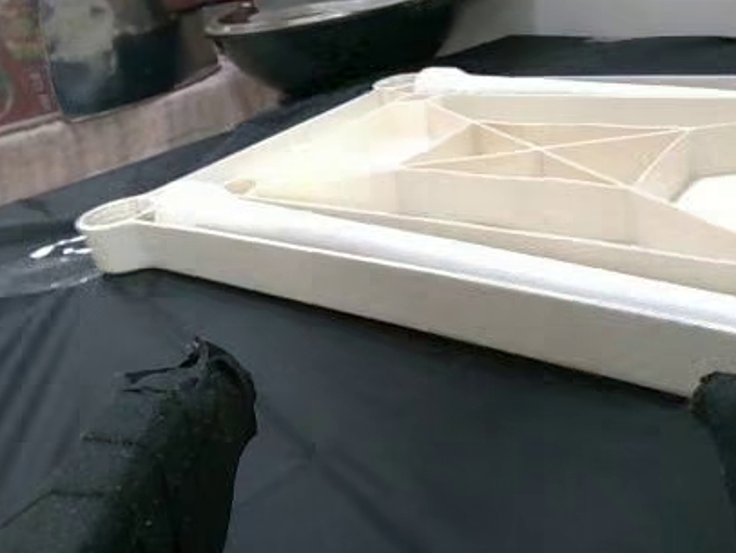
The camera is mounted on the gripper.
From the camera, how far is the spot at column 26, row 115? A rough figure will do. 102 cm
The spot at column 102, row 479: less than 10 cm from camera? Yes
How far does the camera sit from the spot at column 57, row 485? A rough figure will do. 7 cm
